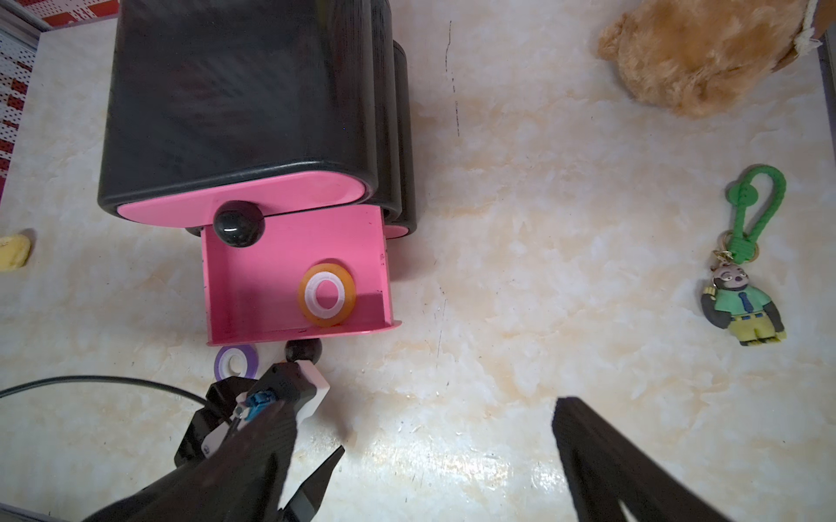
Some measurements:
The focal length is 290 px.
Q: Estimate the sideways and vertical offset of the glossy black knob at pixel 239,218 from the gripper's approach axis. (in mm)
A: Move the gripper 123 millimetres left and 21 millimetres up.
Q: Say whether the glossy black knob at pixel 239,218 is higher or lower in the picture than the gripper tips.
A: In the picture, the glossy black knob at pixel 239,218 appears higher than the gripper tips.
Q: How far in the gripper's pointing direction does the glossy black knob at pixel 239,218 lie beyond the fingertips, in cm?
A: Looks like 12.4 centimetres.
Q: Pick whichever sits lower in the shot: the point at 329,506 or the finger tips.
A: The point at 329,506 is lower in the shot.
